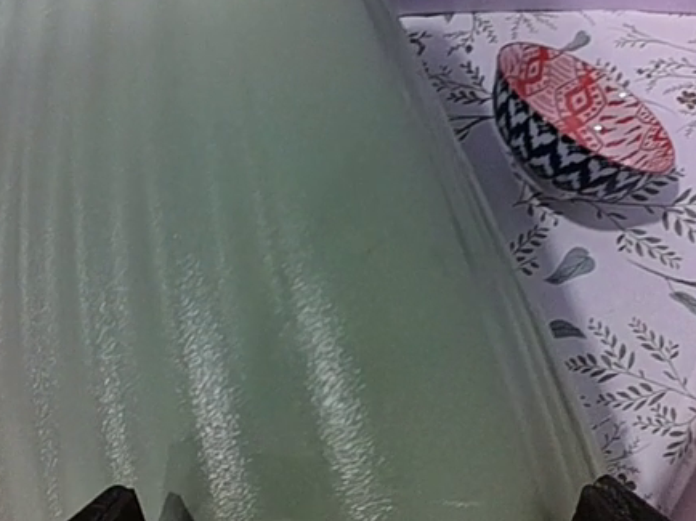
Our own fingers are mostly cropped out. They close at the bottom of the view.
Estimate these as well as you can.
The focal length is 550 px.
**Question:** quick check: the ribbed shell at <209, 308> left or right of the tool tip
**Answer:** Left.

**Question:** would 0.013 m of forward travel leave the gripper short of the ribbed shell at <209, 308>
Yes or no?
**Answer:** Yes.

